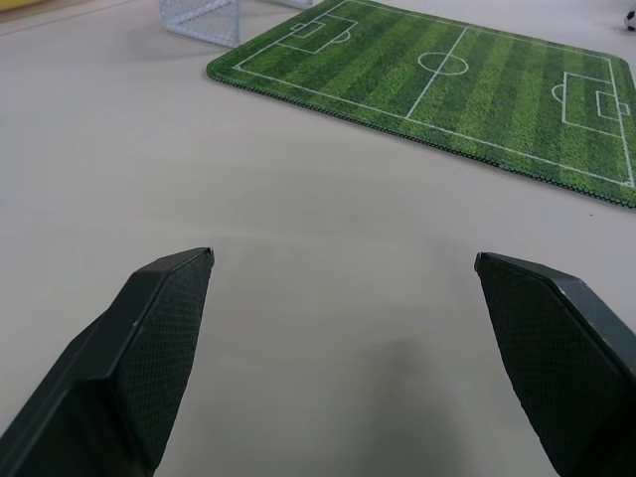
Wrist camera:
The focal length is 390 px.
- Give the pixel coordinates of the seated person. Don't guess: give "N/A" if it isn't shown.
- N/A
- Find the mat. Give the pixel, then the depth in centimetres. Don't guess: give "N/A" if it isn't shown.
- (448, 84), 22.1 cm
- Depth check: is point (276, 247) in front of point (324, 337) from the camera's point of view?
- No.
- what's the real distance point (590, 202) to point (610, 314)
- 11.6 cm or so.
